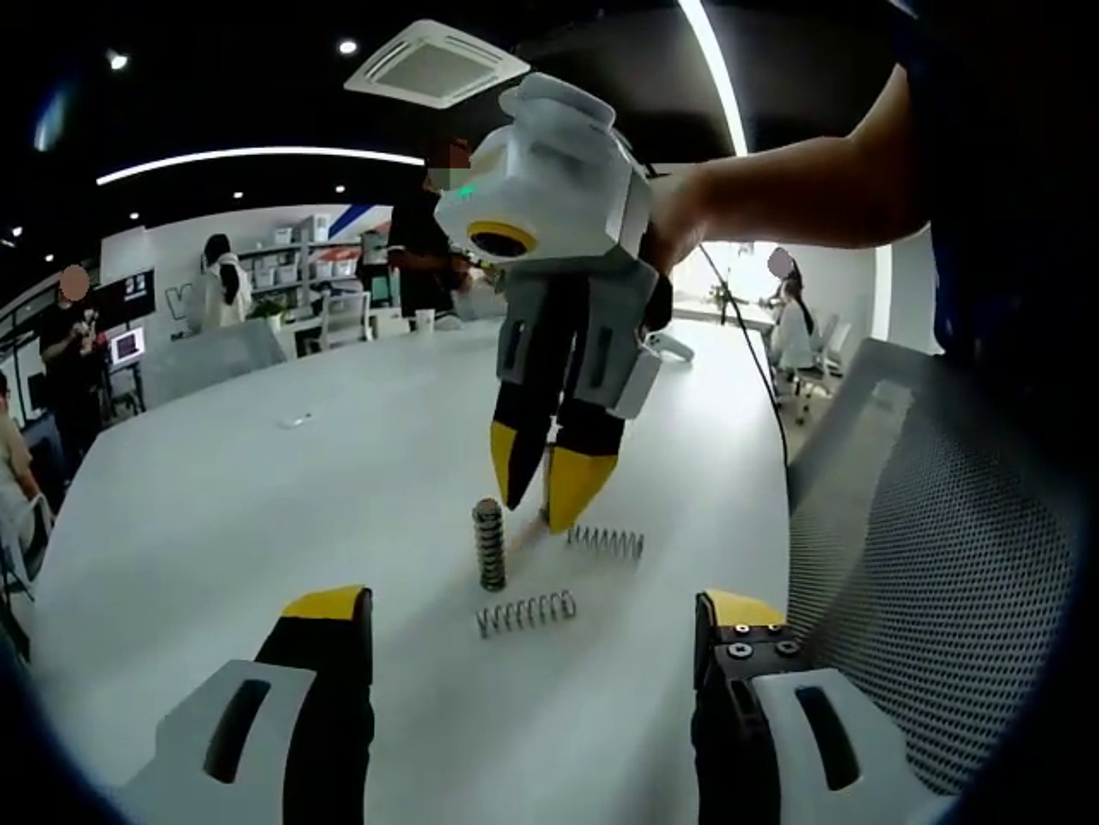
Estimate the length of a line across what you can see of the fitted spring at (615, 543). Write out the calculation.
Real size: about 5.4 cm
Endpoints: (566, 538), (643, 547)
Size in the image = sqrt((643 - 566)^2 + (547 - 538)^2) = 78 px
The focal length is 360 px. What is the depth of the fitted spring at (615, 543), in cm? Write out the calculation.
Distance from the camera = focal length * real size / size in the image = 360 * 5.4 / 78 = 24.9 cm
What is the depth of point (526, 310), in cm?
18.4
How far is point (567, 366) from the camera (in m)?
0.192
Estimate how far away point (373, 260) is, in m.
3.500
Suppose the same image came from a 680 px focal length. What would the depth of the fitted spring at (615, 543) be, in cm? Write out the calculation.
Distance from the camera = focal length * real size / size in the image = 680 * 5.4 / 78 = 47.1 cm
